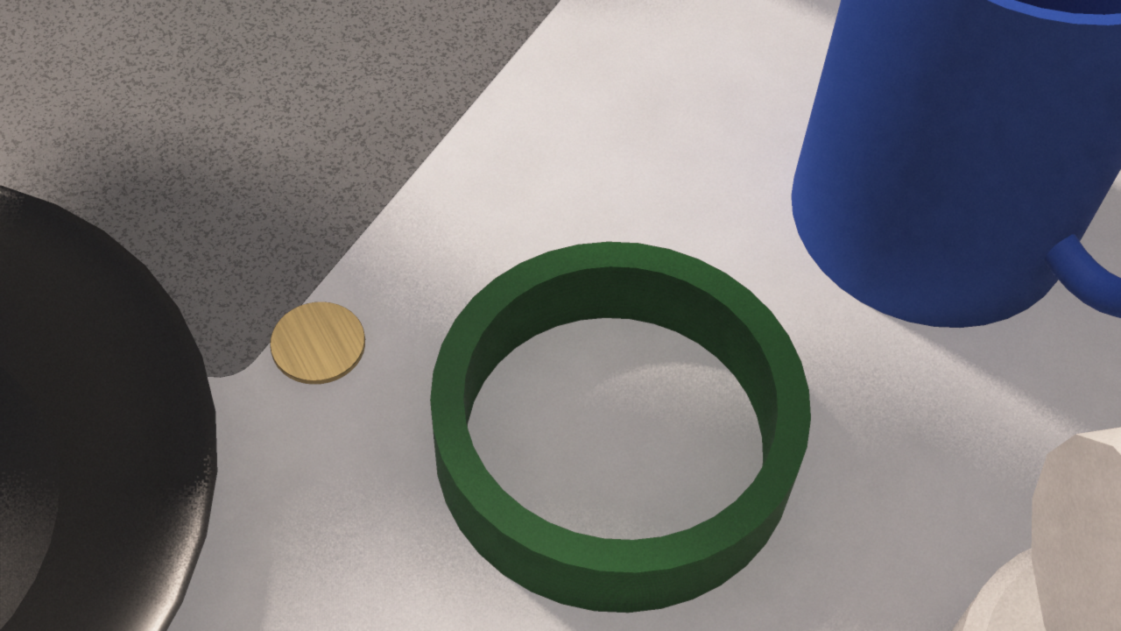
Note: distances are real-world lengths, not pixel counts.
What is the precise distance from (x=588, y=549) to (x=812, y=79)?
183 millimetres

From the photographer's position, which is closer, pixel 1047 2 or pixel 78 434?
pixel 78 434

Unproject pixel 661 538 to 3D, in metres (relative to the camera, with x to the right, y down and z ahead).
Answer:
(0.023, 0.051, 0.321)

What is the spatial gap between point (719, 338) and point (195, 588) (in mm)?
145

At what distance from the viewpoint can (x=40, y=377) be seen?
0.360 metres

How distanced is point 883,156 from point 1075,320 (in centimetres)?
8.6

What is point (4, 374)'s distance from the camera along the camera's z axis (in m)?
0.362

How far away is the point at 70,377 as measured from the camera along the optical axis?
14.06 inches

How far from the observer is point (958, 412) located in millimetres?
370

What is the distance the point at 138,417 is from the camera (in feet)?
1.135

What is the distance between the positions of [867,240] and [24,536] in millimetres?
223

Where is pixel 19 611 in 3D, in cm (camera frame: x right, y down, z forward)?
(-12.5, 6.8, 32.7)

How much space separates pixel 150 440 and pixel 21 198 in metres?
0.082

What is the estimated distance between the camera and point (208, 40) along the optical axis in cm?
43.4

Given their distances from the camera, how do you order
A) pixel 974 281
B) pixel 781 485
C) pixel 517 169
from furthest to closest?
pixel 517 169
pixel 974 281
pixel 781 485

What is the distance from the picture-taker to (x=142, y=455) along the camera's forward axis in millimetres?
340

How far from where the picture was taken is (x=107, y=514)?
1.100 ft

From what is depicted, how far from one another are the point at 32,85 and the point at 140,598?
18.0cm

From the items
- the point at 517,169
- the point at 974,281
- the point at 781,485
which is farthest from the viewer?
the point at 517,169

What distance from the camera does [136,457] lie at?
34.1 cm

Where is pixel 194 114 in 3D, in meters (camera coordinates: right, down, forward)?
(-0.108, -0.059, 0.417)

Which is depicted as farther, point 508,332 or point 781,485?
point 508,332
